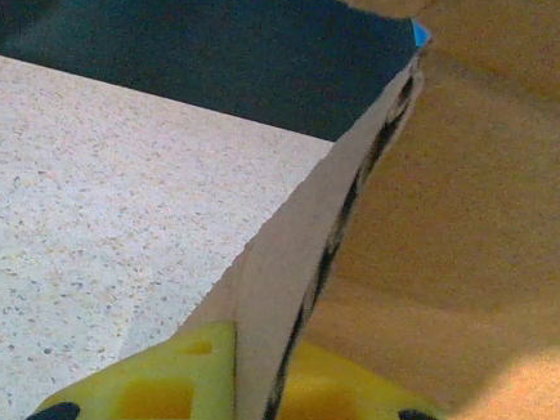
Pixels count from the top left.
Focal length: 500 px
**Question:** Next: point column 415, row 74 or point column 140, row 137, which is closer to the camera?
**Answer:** Point column 415, row 74

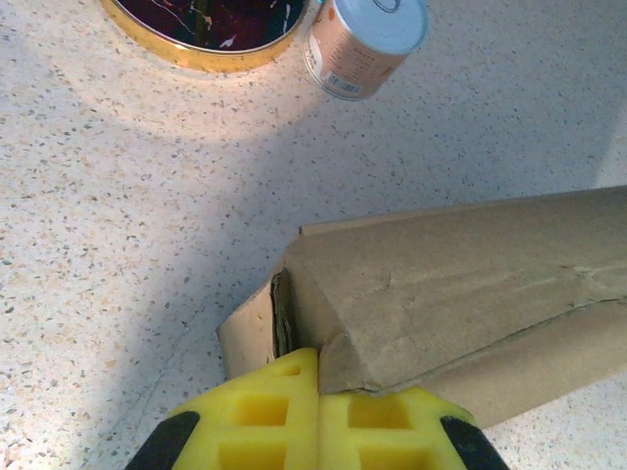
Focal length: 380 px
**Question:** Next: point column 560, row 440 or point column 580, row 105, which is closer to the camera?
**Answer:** Point column 560, row 440

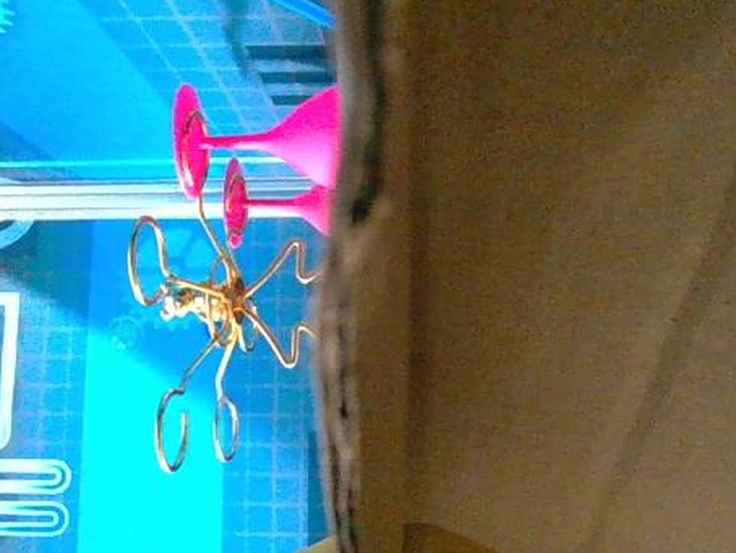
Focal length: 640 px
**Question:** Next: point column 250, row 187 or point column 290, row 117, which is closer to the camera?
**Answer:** Point column 290, row 117

